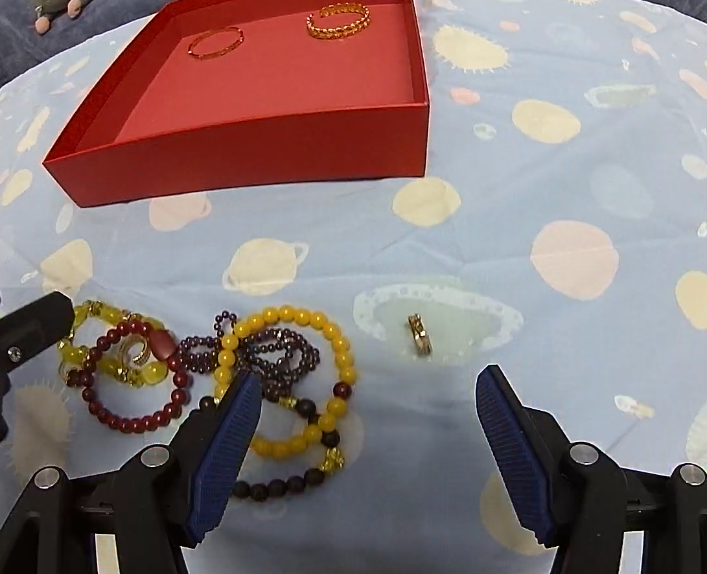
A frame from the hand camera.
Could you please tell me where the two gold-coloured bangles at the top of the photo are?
Inside the open box.
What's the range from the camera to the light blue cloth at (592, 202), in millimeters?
188 mm
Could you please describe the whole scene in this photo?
A robot gripper with two dark jaws is held over a surface covered with a patterned cloth showing planets and spots. Several beaded bracelets lie in a pile on the left, and a small ring sits by itself nearer the middle. Behind them is an open box holding two bangles.
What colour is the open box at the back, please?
The open box is red.
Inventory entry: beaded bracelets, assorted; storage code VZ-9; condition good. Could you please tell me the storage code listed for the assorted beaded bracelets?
The storage code listed is VZ-9.
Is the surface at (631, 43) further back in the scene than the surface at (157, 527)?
yes
